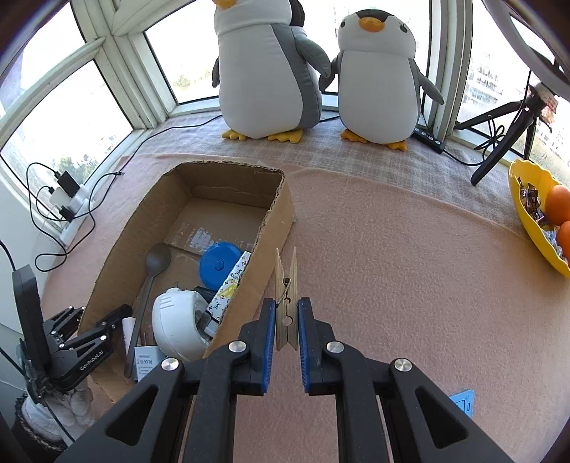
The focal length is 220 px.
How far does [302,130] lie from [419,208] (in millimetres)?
224

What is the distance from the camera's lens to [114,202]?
1.147 ft

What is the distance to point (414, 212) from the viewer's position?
22.3 cm

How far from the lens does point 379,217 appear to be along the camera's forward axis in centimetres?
22.7

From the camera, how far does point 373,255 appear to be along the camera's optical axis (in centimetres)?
20.7

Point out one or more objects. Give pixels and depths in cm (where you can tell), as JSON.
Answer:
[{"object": "black tripod", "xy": [514, 134]}, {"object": "patterned packet", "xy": [232, 281]}, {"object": "open cardboard box", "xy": [274, 228], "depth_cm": 18.4}, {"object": "power strip", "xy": [74, 223]}, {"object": "pink felt cloth", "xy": [392, 267], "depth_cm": 19.8}, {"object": "small blue card", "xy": [463, 401]}]

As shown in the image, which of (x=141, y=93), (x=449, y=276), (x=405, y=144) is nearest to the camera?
(x=449, y=276)

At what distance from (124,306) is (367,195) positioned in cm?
32.2

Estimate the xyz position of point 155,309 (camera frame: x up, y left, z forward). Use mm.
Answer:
(-52, 110, 156)

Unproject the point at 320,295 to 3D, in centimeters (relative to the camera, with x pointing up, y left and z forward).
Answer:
(-4.4, -3.1, 19.8)

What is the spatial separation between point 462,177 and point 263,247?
0.30 m

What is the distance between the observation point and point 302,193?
26.1 cm

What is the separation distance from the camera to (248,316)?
0.591 ft

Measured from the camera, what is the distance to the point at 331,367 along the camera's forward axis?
0.07m

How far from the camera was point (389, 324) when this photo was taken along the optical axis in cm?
17.3

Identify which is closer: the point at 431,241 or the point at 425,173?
the point at 431,241

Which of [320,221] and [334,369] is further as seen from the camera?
[320,221]

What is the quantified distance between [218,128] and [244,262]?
1.141ft
